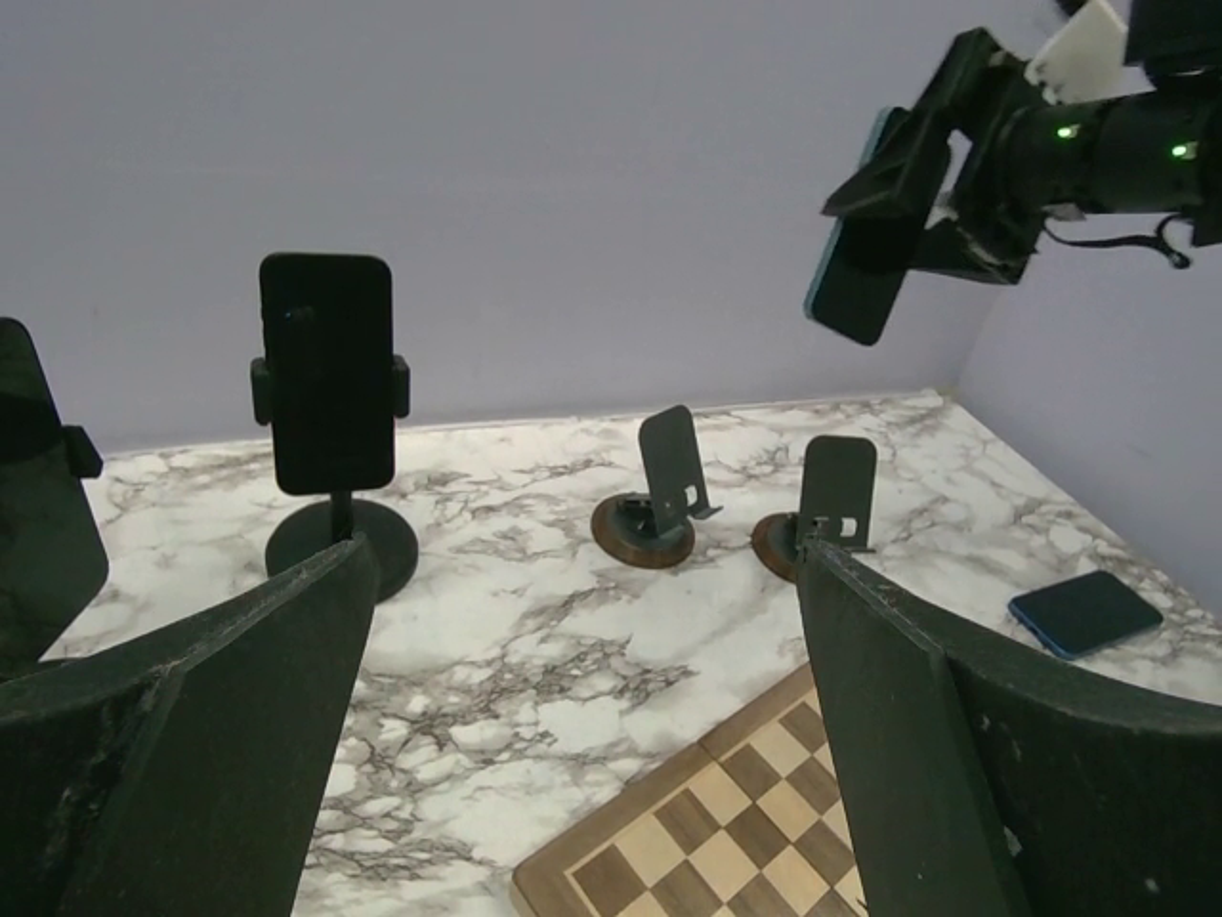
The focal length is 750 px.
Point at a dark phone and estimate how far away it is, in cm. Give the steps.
Location: (327, 373)
Edges: (325, 254), (329, 491)
Span in the image = √((329 - 325)² + (491 - 254)²) = 237 px
Actual span ≈ 14.4 cm
Depth = focal length · actual span / span in the image = 750 · 14.4 / 237 = 45.6 cm
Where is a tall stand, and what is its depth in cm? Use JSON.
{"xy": [394, 549], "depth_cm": 58.3}
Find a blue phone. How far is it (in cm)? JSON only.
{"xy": [1085, 612], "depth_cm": 68.4}
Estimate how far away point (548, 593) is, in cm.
59.5
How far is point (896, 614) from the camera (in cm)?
10.2
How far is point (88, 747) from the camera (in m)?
0.070
